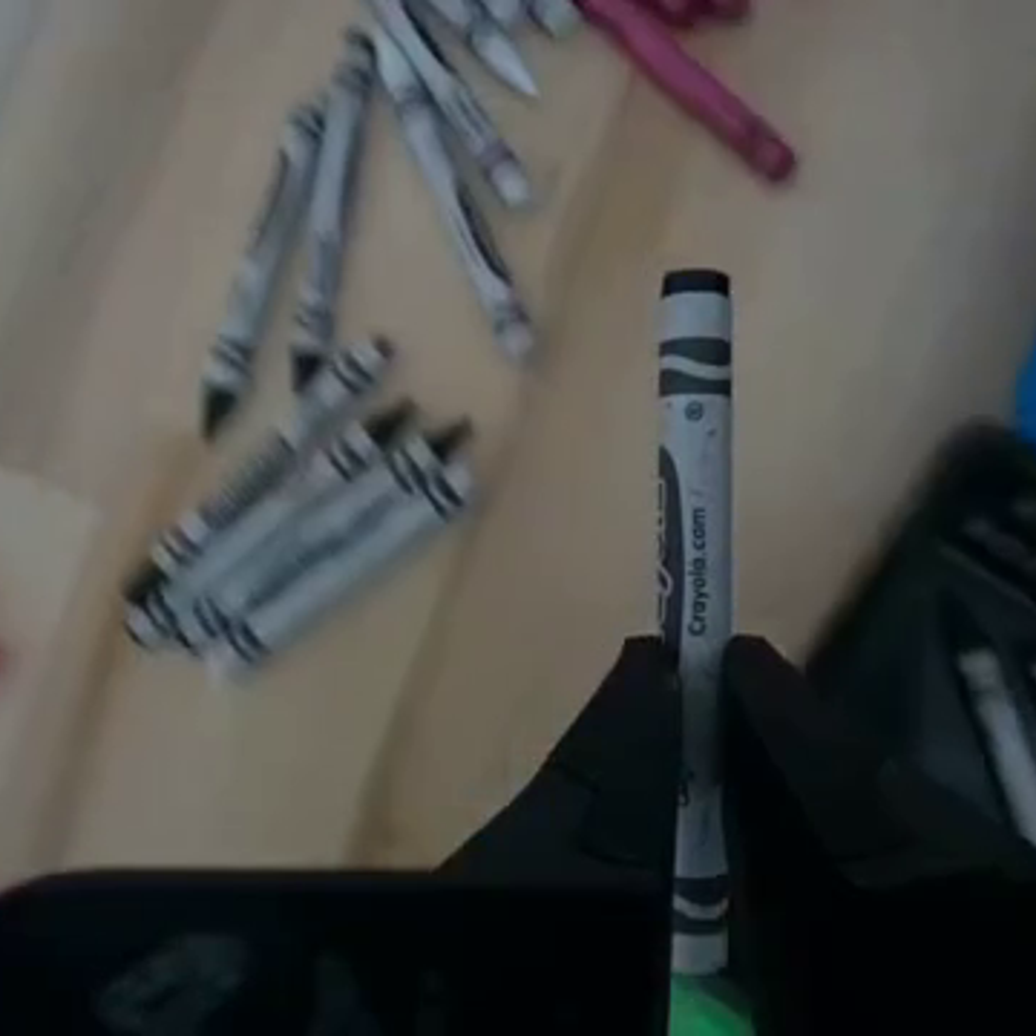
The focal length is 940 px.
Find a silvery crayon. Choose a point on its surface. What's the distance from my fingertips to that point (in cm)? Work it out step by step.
Where the fingertips would meet: pixel (694, 690), depth ~ 11.0 cm
Silvery crayon: pixel (292, 185), depth ~ 23.1 cm
Forward = object depth - fingertip depth = 23.1 - 11.0 = 12.1 cm
Right of the fingertips ~ -8.9 cm
Down from the fingertips ~ -10.4 cm
Straight-line distance = sqrt(forward**2 + right**2 + down**2) = sqrt(12.1**2 + (-8.9)**2 + (-10.4)**2) = 18.3 cm
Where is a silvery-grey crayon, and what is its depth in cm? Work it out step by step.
Location: (694, 297)
Edges: (696, 271), (696, 974)
Size in pixels = 974 - 271 = 703 px
Actual size ~ 7.5 cm
Depth = focal length * actual size / size in pixels = 940 * 7.5 / 703 = 10.0 cm
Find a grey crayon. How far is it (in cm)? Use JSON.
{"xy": [470, 125], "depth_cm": 22.7}
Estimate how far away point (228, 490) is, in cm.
22.9
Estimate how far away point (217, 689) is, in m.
0.233
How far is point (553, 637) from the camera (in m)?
0.225
